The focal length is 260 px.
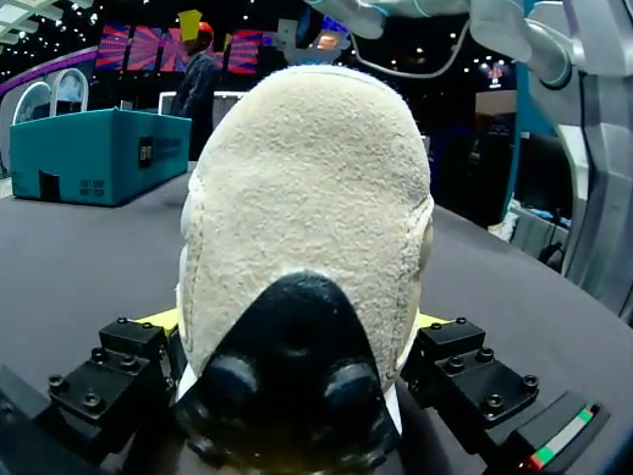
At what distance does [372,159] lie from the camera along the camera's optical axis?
0.151 feet

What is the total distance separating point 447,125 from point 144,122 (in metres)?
5.255

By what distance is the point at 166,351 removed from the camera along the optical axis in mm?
69

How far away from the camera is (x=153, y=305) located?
139 millimetres

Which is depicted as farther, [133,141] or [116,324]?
[133,141]

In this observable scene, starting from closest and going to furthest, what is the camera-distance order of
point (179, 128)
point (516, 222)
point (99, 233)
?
1. point (99, 233)
2. point (179, 128)
3. point (516, 222)

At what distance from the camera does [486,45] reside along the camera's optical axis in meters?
0.314

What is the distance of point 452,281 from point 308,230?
0.226 metres

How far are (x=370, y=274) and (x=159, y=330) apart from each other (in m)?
0.066

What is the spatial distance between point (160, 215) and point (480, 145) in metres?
4.886

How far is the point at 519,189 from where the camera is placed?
995 millimetres

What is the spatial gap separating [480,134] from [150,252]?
4984 mm

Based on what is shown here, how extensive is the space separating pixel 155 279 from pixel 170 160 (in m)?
0.413

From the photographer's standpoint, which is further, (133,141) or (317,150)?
(133,141)

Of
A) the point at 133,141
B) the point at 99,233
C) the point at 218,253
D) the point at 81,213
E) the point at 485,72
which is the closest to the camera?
the point at 218,253

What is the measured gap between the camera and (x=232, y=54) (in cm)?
411.6

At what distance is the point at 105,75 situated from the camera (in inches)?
128.68

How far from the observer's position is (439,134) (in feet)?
14.689

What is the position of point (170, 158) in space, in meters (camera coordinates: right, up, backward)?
(-0.313, 0.166, -0.473)

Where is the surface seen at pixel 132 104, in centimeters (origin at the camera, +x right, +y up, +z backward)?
(-383.0, 271.2, -384.8)

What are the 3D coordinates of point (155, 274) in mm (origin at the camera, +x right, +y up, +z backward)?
(-123, -31, -171)

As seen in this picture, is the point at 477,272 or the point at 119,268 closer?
the point at 119,268

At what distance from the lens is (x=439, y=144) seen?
4518 millimetres
